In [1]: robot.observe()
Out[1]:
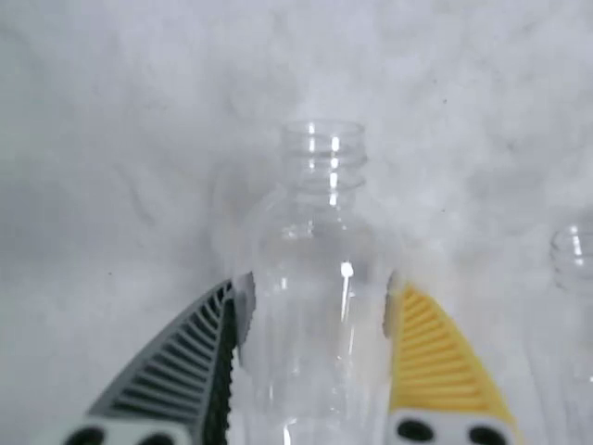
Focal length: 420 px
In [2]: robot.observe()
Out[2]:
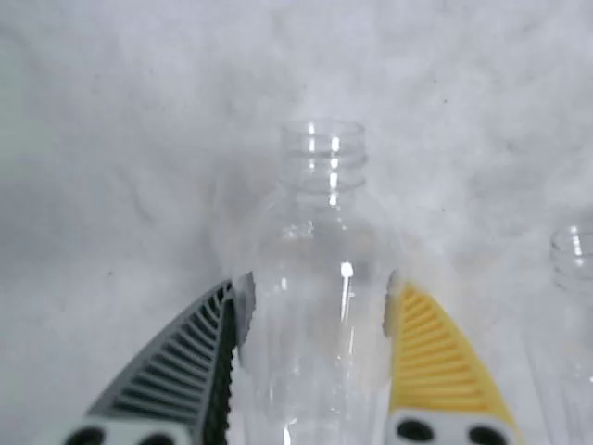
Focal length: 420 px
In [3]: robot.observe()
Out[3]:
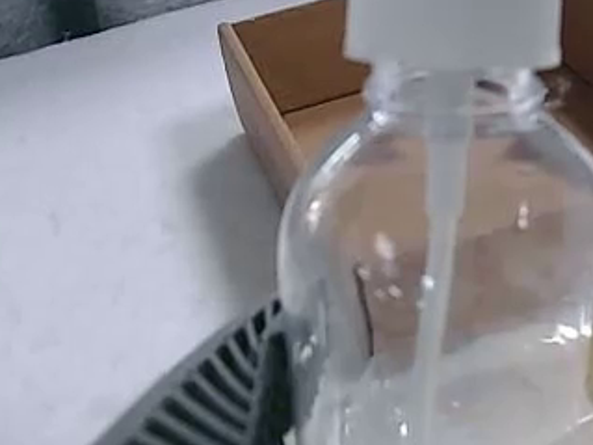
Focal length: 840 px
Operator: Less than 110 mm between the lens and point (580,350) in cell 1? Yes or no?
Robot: No
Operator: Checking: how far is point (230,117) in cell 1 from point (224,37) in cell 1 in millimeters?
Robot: Estimated: 20 mm.
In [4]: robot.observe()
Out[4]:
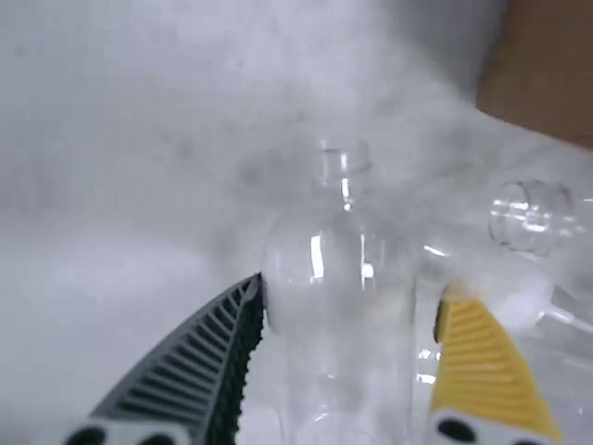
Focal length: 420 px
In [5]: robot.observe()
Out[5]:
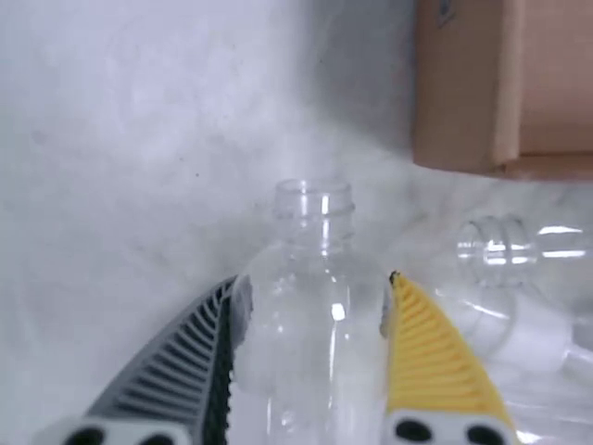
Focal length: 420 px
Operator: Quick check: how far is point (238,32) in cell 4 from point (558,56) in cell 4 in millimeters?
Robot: Around 76 mm, point to point.
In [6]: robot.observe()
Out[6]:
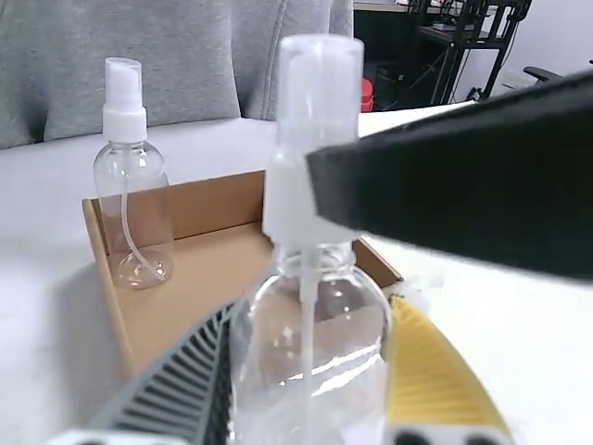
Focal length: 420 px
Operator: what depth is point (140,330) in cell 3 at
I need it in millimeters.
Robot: 295 mm.
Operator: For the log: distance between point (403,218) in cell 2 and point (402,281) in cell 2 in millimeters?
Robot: About 23 mm, straight-line.
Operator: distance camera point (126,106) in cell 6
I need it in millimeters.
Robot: It's roughly 219 mm from the lens.
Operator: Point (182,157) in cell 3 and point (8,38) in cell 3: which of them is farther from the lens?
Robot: I think point (8,38) in cell 3.
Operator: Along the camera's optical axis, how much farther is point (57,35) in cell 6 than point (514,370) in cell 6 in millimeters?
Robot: 92 mm, approximately.
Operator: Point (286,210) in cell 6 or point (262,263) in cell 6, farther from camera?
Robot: Probably point (262,263) in cell 6.
